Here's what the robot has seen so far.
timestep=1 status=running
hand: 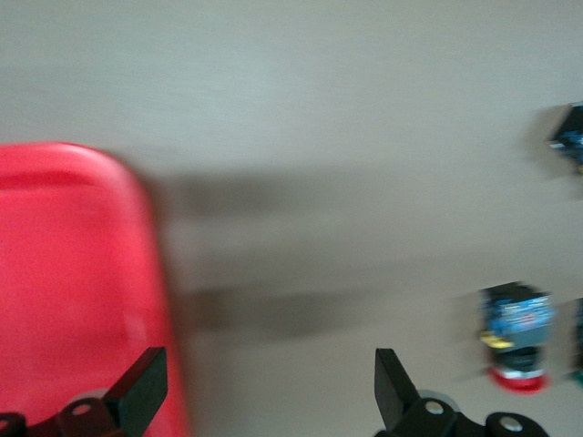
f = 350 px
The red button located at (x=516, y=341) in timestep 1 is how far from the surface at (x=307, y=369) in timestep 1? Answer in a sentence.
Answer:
I get 15.5cm.
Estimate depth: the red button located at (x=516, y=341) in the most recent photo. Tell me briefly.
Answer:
About 25.7cm.
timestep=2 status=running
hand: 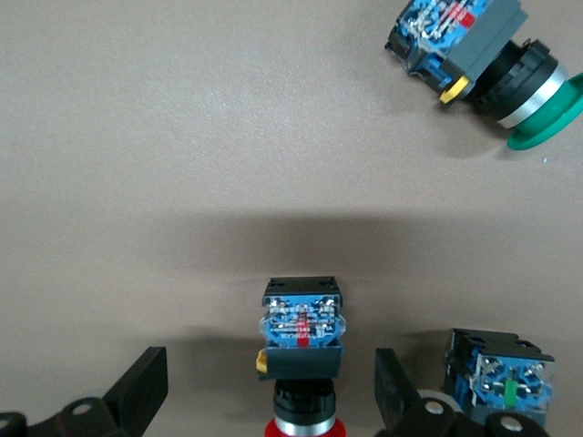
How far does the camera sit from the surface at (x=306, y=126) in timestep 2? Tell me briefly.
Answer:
Depth: 16.6cm.
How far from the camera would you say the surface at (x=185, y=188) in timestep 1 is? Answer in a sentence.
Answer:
I'd say 21.4cm.
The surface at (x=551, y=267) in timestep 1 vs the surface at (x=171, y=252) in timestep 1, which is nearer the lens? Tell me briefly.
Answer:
Looks like the surface at (x=171, y=252) in timestep 1.
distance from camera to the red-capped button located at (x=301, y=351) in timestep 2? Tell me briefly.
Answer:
Depth: 15.2cm.
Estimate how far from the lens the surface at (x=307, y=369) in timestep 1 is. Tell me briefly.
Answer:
25.7cm.
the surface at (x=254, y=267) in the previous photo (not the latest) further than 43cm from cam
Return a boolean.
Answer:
false
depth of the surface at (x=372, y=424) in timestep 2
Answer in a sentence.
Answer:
The depth is 18.7cm.
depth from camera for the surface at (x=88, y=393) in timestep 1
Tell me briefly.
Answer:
Maybe 22.5cm.
